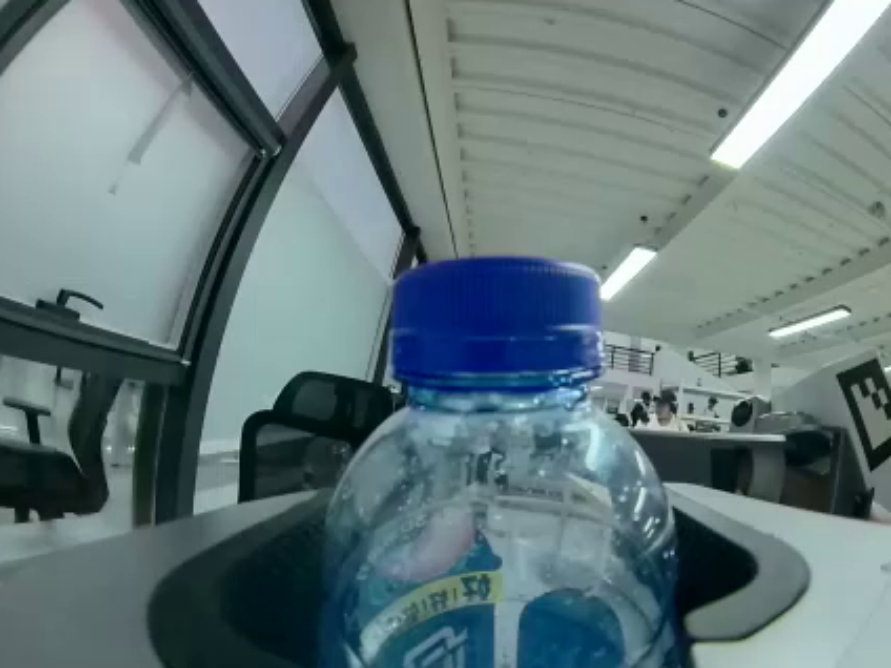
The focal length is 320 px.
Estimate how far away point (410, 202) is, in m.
2.395
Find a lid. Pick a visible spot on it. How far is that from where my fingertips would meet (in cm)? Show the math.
Where the fingertips would meet: at (512, 486), depth ≈ 11.0 cm
Lid: at (463, 316), depth ≈ 7.7 cm
Forward = object depth - fingertip depth = 7.7 - 11.0 = -3.3 cm
Right of the fingertips ≈ -1.5 cm
Down from the fingertips ≈ -6.0 cm
Distance = sqrt(forward^2 + right^2 + down^2) = sqrt((-3.3)^2 + (-1.5)^2 + (-6.0)^2) = 7.0 cm
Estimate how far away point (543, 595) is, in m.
0.065
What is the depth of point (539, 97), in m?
1.558
